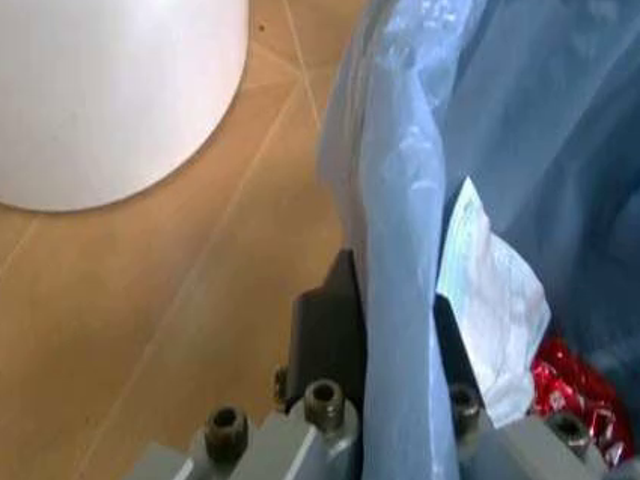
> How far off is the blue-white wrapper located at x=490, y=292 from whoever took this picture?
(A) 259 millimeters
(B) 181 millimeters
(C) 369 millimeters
(B)
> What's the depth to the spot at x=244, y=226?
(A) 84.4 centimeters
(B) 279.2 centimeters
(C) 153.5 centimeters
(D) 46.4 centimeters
(D)
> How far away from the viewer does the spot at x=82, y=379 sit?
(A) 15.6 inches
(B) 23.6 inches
(A)
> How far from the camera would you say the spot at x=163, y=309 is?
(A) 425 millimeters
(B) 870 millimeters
(A)
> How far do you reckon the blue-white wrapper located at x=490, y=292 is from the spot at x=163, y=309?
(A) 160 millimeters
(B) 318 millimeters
(B)
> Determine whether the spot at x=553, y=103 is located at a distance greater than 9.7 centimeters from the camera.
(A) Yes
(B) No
(A)
